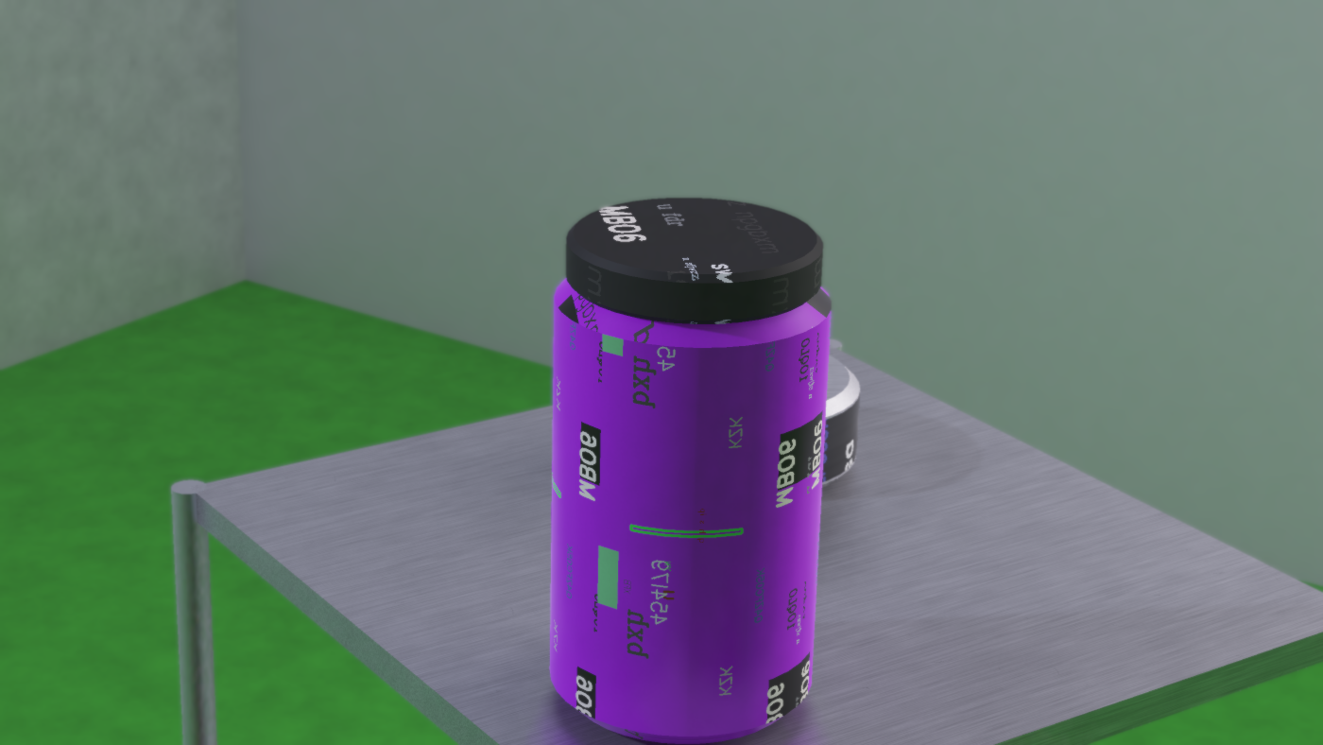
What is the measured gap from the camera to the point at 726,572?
0.750m

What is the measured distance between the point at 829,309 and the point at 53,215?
12.313ft

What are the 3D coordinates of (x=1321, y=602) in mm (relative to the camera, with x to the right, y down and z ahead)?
(225, 78, 877)

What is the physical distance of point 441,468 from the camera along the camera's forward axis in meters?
0.964

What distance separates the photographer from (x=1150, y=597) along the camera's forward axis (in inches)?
34.54

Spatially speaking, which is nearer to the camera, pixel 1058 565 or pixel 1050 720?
pixel 1050 720

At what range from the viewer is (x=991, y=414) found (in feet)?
12.846

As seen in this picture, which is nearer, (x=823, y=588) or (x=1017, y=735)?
(x=1017, y=735)

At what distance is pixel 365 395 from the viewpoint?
4258 millimetres

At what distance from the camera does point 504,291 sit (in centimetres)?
441.6

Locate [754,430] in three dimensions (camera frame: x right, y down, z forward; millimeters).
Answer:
(27, 17, 736)

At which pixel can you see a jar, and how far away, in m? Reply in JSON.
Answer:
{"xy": [687, 467], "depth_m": 0.736}

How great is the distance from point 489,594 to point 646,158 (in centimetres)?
331.6

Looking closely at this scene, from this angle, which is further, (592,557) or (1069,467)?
(1069,467)

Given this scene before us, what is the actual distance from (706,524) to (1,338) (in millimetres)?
3738

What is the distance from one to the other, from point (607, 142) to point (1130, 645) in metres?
3.390

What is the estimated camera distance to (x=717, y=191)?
4.093 m

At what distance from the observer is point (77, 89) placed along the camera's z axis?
4.322 metres
